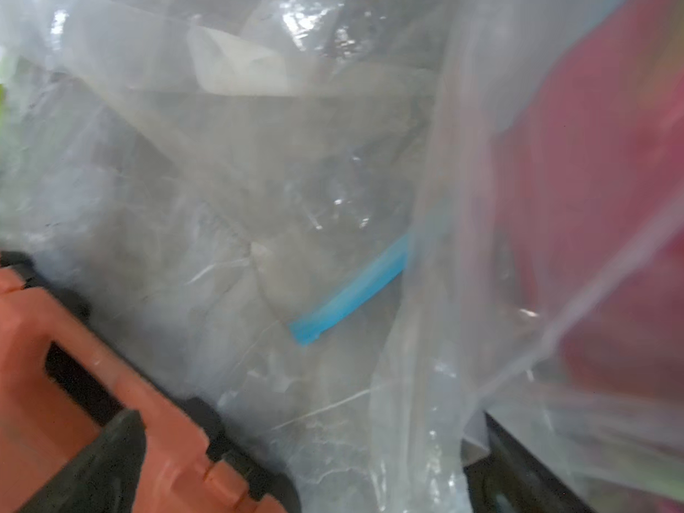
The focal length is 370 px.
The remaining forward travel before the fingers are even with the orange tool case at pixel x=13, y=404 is 8 cm.
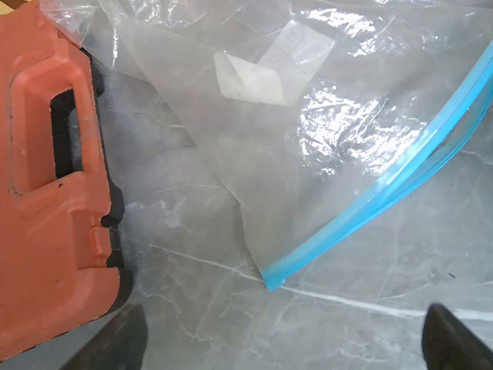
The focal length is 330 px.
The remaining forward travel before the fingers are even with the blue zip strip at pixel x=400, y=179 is 10 cm.
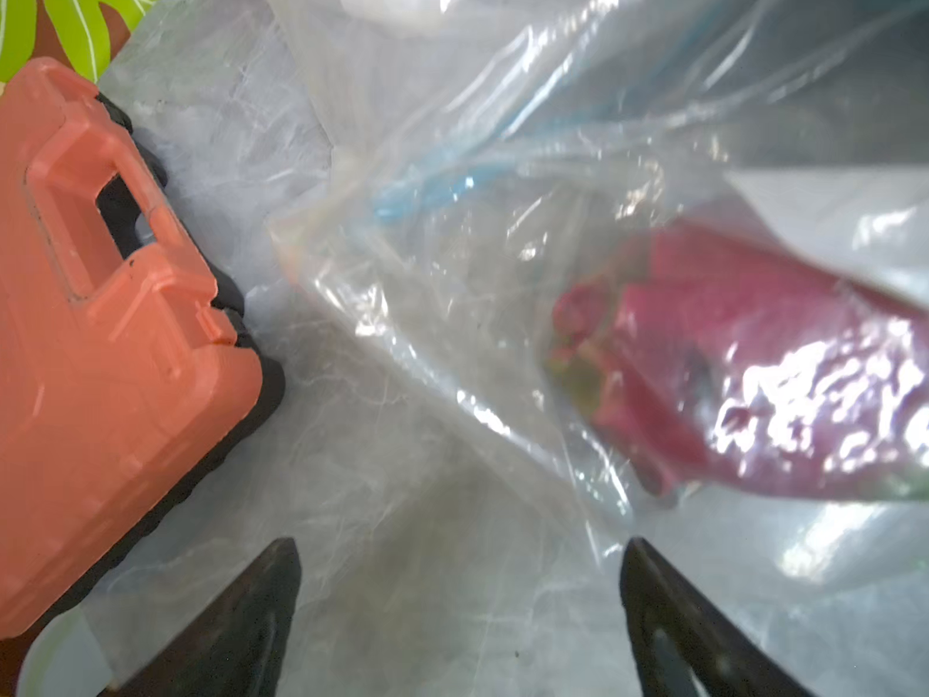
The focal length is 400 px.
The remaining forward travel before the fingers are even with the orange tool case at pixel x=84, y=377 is 10 cm.
